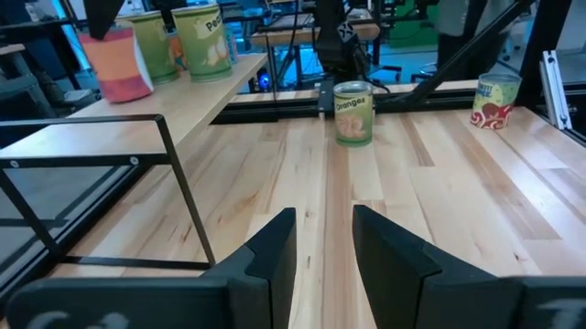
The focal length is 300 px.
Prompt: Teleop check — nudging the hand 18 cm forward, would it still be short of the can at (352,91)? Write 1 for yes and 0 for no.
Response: 1

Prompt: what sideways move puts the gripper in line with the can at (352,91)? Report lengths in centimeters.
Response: 8.3 cm to the right.

